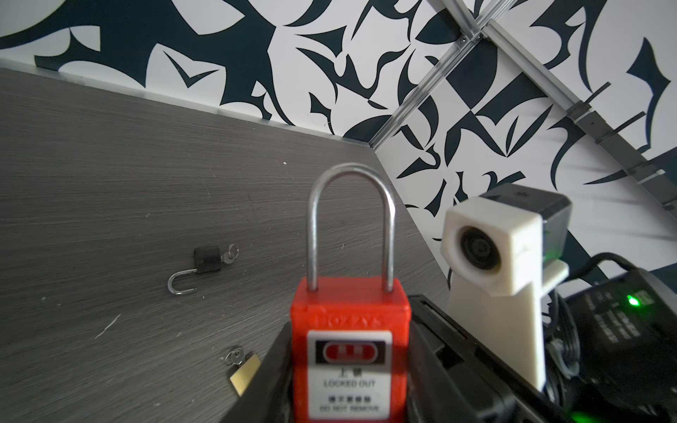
<question>how much to move the arm left or right and up or down so it lines up with the red padlock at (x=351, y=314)
Answer in a sentence.</question>
<answer>The lateral and vertical move bringing the gripper in line with the red padlock is 0.1 in to the right and 0.9 in up.</answer>
